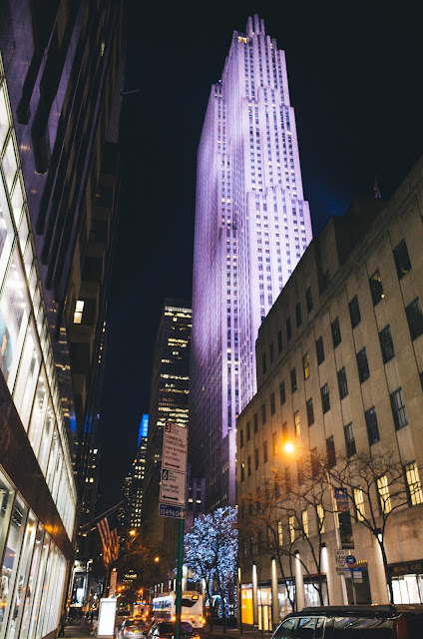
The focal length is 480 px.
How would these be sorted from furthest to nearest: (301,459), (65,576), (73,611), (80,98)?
(73,611) > (65,576) > (301,459) > (80,98)

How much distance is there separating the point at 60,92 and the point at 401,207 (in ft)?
64.7

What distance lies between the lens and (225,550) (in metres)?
79.9

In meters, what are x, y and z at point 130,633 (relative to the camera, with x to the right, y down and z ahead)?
(-6.71, 25.89, 39.62)

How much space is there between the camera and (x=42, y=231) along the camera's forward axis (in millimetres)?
16438

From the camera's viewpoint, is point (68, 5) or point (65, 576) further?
point (65, 576)

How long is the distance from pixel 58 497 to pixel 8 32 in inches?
931

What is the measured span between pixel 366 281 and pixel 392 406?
29.0ft

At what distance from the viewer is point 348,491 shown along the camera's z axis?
3083 centimetres

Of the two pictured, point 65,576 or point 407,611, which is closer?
point 407,611

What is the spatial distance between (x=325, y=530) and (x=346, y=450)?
253 inches

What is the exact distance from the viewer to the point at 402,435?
2619cm

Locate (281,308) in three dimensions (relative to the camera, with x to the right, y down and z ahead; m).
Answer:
(7.25, -1.18, 49.50)

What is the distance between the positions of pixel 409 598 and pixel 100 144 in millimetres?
42061

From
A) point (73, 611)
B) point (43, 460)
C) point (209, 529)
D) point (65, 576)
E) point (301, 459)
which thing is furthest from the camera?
point (209, 529)

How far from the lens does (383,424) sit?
2802 centimetres

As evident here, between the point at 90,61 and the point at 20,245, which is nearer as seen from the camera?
the point at 20,245

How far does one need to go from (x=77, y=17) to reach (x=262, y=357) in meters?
39.9

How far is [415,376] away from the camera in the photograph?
25500 mm

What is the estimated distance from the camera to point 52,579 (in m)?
27.9

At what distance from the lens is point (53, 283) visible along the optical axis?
21.2 m

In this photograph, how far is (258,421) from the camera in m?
52.6

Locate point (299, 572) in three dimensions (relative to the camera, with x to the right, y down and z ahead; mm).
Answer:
(6803, 19487, 37000)
